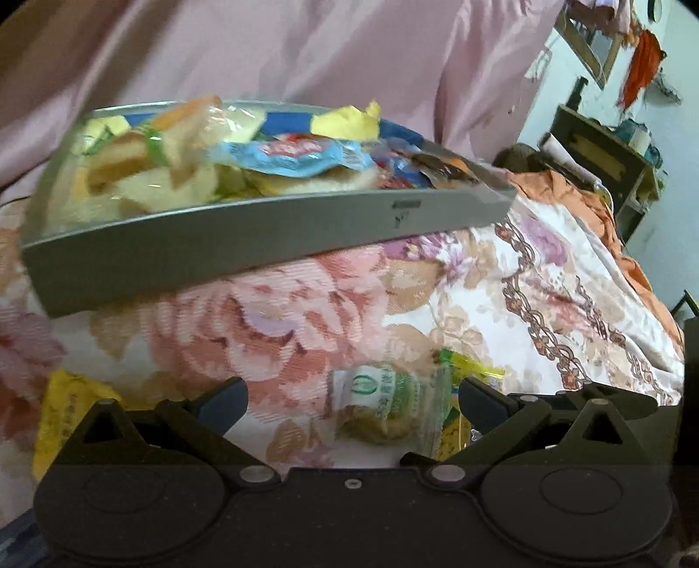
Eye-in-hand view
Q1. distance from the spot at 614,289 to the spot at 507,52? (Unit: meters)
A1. My estimate is 0.477 m.

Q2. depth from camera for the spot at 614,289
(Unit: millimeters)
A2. Maybe 421 mm.

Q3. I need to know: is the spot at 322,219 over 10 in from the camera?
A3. No

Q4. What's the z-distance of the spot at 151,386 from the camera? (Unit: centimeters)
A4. 13.6 cm, roughly.

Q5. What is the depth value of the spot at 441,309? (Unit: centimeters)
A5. Somewhere near 24.8 cm.

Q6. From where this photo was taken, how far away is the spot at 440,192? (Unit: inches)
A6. The depth is 7.0 in.

